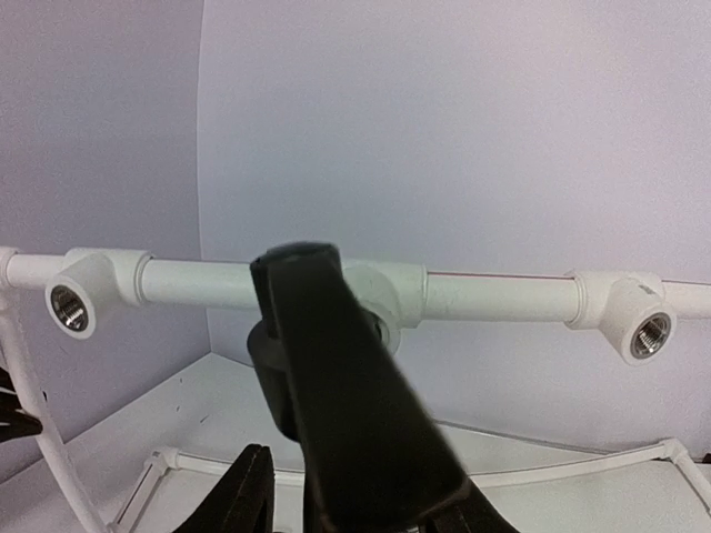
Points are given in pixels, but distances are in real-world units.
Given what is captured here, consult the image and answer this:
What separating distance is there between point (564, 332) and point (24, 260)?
26.08 inches

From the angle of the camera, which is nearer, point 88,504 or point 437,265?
point 88,504

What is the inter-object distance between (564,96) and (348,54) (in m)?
0.345

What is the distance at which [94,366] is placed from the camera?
568 millimetres

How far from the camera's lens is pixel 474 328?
592mm

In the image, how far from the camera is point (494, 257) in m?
0.554

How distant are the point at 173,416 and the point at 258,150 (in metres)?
0.515

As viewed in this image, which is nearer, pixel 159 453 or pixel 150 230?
pixel 159 453

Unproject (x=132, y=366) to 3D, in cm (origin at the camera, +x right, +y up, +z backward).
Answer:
(-42.2, -19.6, -65.2)

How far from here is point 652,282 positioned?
0.563 feet

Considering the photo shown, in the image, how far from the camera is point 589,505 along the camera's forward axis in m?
0.414

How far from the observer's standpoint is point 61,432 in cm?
49.4

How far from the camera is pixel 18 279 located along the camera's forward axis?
0.186m

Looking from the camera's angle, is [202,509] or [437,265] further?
[437,265]

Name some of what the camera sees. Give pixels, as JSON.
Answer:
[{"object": "faucet", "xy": [333, 366]}]

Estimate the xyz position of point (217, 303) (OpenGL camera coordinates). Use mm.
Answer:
(-67, -19, -189)

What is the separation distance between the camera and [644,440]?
1.657 ft

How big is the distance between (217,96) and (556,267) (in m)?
0.684
